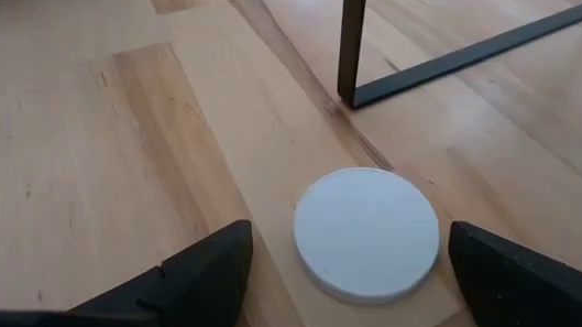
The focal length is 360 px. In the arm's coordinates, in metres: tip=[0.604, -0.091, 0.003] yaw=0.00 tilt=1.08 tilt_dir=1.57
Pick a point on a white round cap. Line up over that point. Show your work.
White round cap: pixel (365, 221)
Spot straight below the gripper: (355, 236)
Gap right in the image ≈ 0.003 m
Gap up in the image ≈ 0.006 m
Image right, in the arm's axes = (cos(yaw), sin(yaw)) = (cos(0.00), sin(0.00)) = (1.000, 0.000)
Image up, in the arm's axes = (-sin(yaw), cos(yaw)) = (0.000, 1.000)
Move = gap right · image right + gap up · image up = 0.003 · (1.000, 0.000) + 0.006 · (0.000, 1.000) = (0.003, 0.006) m
Target = tip + move = (0.604, -0.091) + (0.003, 0.006) = (0.607, -0.085) m
Distance to move = √(0.003² + 0.006²) = 0.007 m
Lined up to begin with (within 0.02 m)? 0.007 < 0.02, so yes
